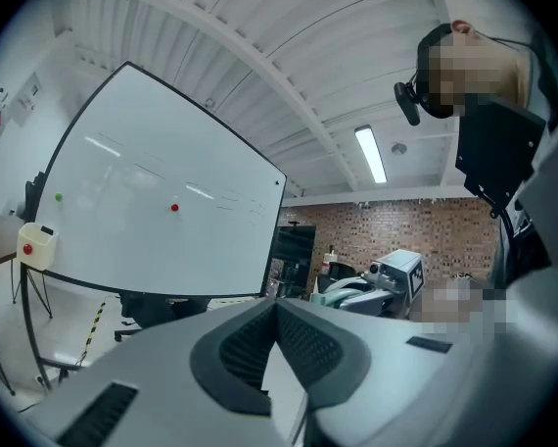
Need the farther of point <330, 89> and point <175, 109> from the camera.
Point <330, 89>
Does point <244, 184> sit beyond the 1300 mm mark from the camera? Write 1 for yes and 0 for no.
0
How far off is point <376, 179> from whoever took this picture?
About 2504 mm
